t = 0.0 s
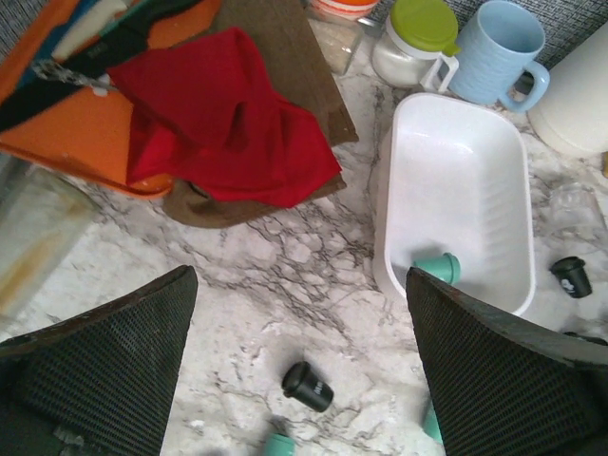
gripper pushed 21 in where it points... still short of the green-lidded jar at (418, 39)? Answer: No
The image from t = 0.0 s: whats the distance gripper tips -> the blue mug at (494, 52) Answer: Approximately 17.1 in
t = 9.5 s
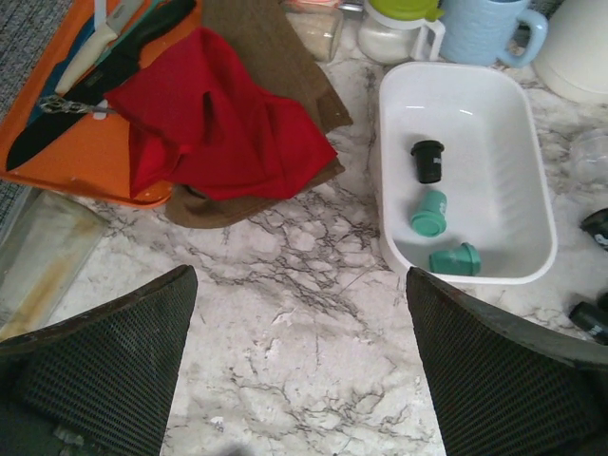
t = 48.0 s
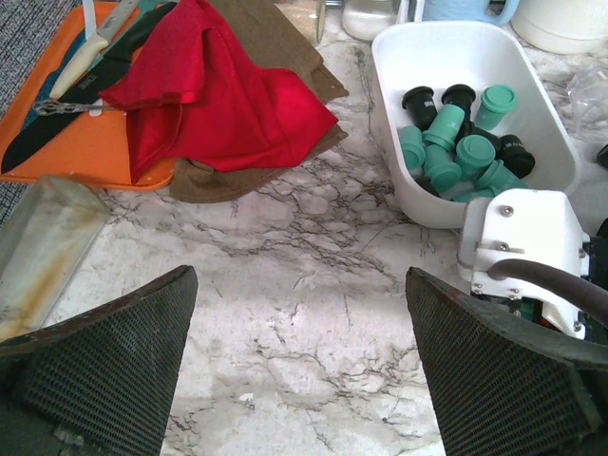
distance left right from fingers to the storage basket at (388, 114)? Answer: Right: 3.4 in
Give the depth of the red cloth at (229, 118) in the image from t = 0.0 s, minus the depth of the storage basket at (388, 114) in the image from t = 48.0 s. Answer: -3.1 in
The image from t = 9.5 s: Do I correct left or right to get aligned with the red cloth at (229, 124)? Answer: Left
